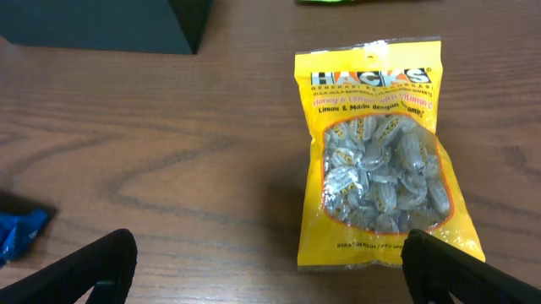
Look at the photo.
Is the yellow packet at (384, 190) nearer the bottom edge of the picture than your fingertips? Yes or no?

no

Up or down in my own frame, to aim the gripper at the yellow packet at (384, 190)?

down

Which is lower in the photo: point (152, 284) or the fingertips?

point (152, 284)

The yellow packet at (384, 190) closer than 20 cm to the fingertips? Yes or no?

yes

